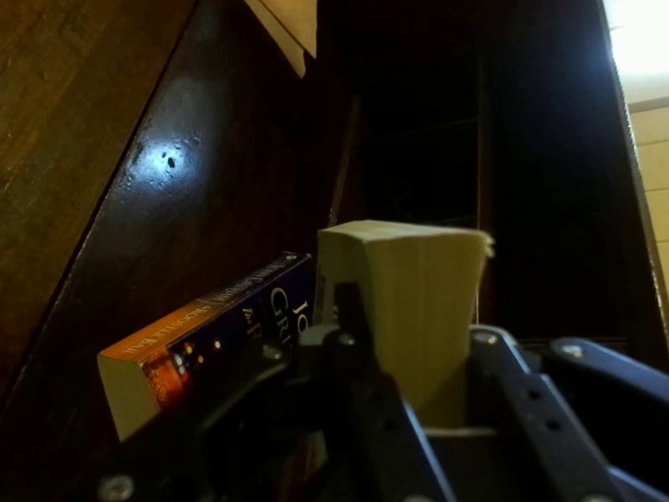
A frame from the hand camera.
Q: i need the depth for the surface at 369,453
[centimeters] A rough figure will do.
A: Estimated at 8cm.
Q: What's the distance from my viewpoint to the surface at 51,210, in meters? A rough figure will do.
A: 0.22m or so.
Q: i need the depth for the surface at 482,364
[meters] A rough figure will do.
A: It's 0.12m away.
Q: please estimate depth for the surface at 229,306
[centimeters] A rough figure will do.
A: It's 29cm away.
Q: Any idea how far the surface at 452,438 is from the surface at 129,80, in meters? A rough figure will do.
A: Around 0.26m, point to point.
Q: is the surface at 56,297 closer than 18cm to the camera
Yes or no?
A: no
